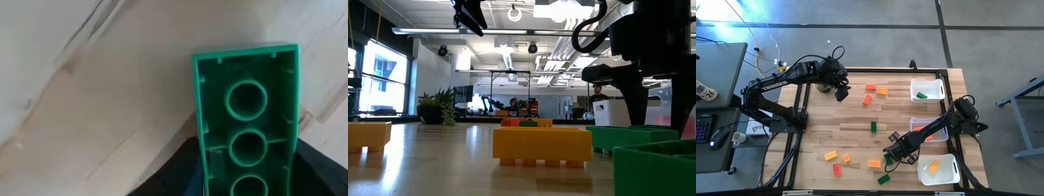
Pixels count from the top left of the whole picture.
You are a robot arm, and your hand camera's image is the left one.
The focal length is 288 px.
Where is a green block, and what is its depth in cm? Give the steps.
Location: (247, 140)
Opposite edges: (199, 143), (297, 136)
Size in pixels = sqrt((297 - 199)**2 + (143 - 136)**2) = 98 px
Real size ~ 3.1 cm
Distance = focal length * real size / size in pixels = 288 * 3.1 / 98 = 9.1 cm
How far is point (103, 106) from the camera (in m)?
0.109
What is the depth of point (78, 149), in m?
0.114
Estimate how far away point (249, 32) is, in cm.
10.4
